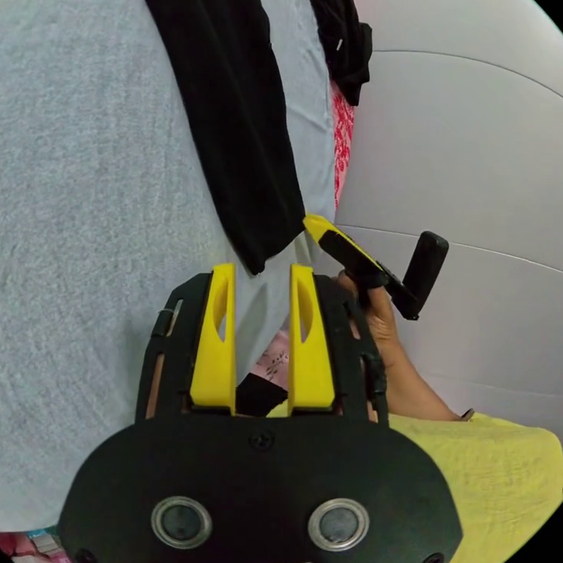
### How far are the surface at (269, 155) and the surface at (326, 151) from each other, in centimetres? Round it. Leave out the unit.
22

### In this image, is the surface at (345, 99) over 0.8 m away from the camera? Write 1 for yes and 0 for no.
0

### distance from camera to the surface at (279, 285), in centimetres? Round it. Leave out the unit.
31

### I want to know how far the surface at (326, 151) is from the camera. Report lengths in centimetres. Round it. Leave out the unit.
38

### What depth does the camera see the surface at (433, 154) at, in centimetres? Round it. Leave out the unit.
52

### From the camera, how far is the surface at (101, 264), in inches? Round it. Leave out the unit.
4

